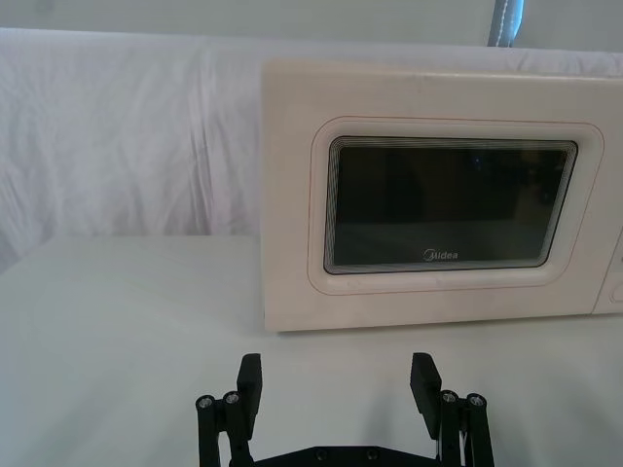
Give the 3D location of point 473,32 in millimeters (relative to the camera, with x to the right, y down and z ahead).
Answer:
(360, -456, 865)

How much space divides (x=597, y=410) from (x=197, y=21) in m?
0.912

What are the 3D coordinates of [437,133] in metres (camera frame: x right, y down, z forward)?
(0.101, -0.082, 0.314)

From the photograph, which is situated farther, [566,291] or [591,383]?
[566,291]

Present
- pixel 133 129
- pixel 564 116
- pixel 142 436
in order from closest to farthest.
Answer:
1. pixel 142 436
2. pixel 564 116
3. pixel 133 129

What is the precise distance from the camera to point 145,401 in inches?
12.32

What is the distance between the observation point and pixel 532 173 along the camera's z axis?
0.348 metres

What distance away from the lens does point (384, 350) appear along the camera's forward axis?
373 millimetres

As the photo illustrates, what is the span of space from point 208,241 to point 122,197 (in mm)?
189

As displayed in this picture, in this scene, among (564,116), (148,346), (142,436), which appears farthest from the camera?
(148,346)

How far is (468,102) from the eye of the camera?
0.306 meters

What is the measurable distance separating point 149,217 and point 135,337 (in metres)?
0.336

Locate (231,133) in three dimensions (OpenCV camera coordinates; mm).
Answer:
(-139, -167, 642)

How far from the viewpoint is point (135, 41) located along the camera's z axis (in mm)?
588

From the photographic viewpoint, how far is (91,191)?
2.129 feet

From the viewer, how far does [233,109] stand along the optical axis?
629mm

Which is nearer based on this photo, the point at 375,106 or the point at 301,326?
the point at 375,106

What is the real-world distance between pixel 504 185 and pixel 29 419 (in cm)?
43.8

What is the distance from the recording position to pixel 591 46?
2.950ft

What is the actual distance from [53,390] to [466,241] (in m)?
0.388

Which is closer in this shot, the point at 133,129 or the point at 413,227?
the point at 413,227

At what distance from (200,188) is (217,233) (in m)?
0.087

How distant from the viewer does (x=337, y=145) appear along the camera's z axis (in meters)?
0.306
